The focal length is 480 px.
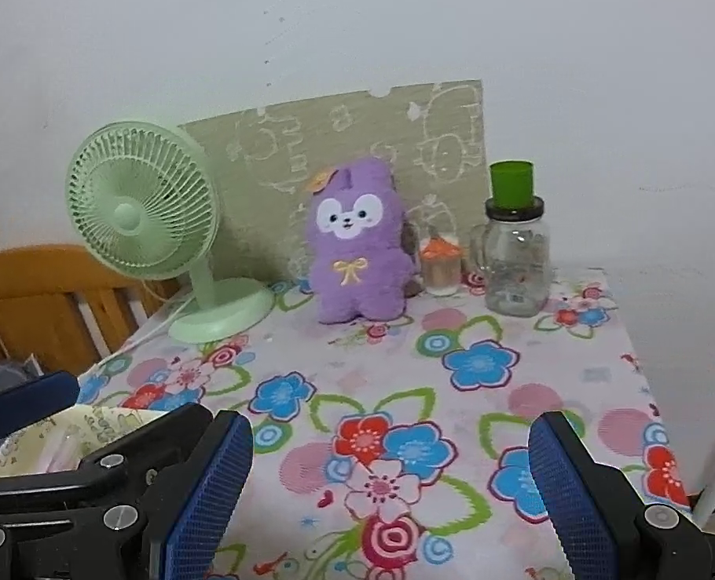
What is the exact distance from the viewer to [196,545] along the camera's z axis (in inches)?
3.15

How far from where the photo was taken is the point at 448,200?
0.684m

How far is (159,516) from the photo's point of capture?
0.078 metres

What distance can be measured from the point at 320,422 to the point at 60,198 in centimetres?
74.4

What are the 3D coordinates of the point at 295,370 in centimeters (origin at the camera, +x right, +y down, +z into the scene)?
(-7.3, 9.5, 56.5)

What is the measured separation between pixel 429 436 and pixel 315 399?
13.7 cm

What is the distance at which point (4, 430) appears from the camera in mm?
155

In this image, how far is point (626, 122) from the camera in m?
0.566

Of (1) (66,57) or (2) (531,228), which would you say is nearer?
(2) (531,228)

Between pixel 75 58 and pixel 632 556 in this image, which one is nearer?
pixel 632 556

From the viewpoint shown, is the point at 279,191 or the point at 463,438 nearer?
the point at 463,438

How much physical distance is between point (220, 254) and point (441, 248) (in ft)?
1.300

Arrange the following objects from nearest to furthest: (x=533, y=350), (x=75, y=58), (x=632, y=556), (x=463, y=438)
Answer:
(x=632, y=556) < (x=463, y=438) < (x=533, y=350) < (x=75, y=58)

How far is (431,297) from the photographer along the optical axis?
26.23 inches

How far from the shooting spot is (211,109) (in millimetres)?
693

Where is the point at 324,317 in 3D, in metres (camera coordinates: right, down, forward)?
(-0.045, 0.037, 0.646)

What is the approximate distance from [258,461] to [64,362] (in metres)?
0.844

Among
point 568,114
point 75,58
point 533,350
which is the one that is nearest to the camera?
point 533,350

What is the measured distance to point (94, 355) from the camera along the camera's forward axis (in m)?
0.992

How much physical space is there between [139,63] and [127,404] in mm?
533

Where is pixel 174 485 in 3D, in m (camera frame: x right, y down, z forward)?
(-0.038, 0.040, 0.088)

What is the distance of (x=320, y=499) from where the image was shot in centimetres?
38.3

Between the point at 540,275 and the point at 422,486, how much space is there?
0.304m
